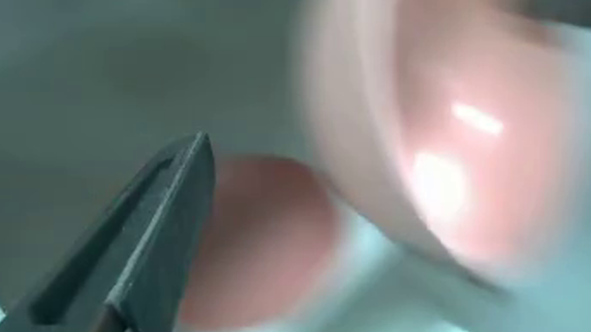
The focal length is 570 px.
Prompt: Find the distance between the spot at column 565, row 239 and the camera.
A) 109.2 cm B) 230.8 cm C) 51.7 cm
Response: C

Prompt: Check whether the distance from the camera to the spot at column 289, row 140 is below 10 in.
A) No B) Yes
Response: A

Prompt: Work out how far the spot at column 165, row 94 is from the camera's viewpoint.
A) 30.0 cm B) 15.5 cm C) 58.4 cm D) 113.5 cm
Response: C

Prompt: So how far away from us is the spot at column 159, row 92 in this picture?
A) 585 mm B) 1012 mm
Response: A

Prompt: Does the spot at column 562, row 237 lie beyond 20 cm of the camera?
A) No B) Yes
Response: B

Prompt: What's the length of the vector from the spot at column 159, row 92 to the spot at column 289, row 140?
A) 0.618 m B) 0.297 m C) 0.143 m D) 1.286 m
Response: C

